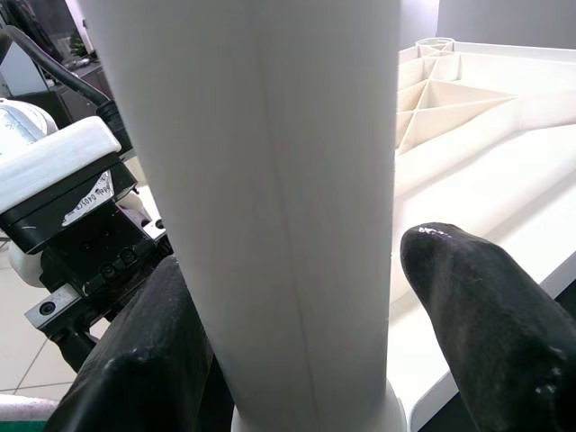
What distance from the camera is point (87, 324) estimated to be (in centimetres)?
14.8

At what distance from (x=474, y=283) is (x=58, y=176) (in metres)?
0.12

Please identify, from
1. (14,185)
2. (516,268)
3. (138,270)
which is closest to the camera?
(516,268)

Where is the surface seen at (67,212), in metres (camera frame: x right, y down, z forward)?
(-0.072, 0.001, 0.118)

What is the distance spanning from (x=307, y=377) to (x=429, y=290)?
35 mm

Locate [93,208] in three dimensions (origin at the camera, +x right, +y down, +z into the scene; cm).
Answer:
(-6.6, -0.1, 12.2)

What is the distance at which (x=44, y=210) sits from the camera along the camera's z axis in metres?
0.12

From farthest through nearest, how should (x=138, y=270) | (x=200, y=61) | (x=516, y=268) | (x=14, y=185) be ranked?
(x=138, y=270)
(x=14, y=185)
(x=516, y=268)
(x=200, y=61)

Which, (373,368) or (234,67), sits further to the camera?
(373,368)

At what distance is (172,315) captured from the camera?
0.06 m

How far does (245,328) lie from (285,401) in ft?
0.07

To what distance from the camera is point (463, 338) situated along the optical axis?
0.227 ft

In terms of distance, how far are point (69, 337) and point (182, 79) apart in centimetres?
13.9

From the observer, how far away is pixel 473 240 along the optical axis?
75mm

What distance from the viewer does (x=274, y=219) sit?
0.05m

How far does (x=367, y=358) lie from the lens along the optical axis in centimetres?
6.9

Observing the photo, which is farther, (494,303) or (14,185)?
(14,185)

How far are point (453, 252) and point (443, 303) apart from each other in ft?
0.04

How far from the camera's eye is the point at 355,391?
72 mm

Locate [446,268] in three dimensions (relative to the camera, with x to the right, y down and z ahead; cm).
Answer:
(3.3, 1.2, 7.5)

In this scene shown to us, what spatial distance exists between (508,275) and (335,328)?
0.107 feet

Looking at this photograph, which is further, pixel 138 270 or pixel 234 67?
pixel 138 270

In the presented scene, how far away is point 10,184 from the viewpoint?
0.11 m
